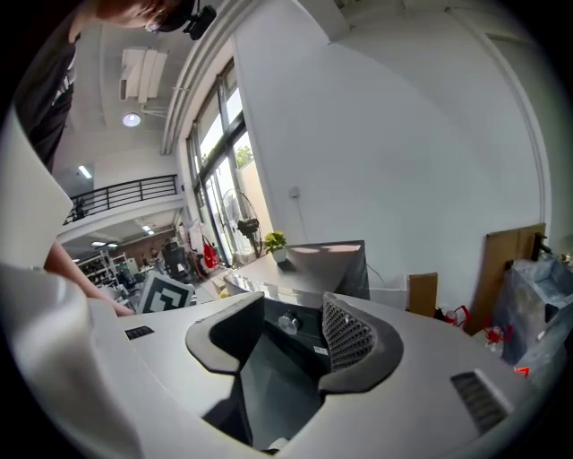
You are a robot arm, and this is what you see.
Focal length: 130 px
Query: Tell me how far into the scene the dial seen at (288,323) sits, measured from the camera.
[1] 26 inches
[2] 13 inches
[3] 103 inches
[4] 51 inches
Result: 2
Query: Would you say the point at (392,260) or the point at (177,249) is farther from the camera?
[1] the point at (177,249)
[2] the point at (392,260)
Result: 1
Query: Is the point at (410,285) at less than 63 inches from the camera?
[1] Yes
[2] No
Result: 1
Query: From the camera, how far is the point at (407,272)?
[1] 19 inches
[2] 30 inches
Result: 2
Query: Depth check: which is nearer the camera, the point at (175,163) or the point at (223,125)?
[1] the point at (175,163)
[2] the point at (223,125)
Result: 2
